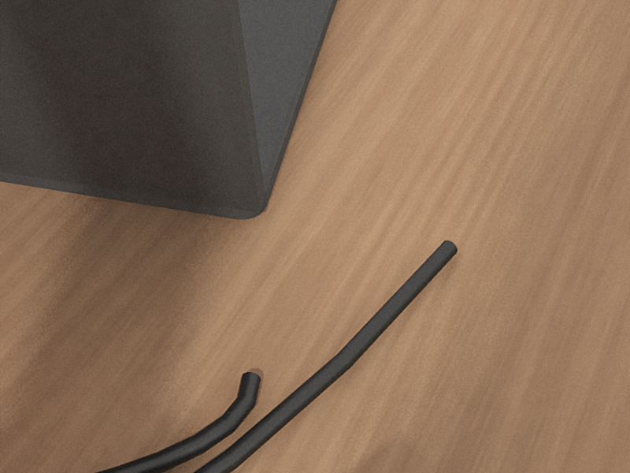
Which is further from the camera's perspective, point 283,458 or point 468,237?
point 468,237

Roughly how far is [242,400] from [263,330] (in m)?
0.034

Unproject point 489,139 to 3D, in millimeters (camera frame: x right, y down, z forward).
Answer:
(72, -40, 422)

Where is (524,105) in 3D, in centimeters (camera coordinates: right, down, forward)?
(9.0, -5.6, 43.8)

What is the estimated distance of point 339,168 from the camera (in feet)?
1.338

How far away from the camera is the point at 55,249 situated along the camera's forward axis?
0.374m

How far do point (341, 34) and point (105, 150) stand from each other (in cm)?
15.3

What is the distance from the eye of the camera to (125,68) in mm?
318

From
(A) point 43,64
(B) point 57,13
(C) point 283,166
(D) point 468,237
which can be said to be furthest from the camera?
(C) point 283,166

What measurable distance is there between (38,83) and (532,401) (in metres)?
0.191

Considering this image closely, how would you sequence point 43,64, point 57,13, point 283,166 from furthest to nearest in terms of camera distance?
point 283,166, point 43,64, point 57,13

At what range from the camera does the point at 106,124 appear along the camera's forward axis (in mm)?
347

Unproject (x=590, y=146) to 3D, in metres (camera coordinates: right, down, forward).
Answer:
(0.113, -0.037, 0.420)

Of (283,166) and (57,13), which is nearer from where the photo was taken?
(57,13)

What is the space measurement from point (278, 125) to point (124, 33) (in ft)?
0.371

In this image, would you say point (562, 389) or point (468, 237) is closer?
point (562, 389)

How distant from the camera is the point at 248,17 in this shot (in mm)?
458

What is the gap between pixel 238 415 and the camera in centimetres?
31.9

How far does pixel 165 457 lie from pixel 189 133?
0.349ft

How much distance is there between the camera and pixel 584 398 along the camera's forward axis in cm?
33.3

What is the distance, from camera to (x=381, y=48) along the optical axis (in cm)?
46.4

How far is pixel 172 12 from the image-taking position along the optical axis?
290mm

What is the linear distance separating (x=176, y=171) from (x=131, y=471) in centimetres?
11.1
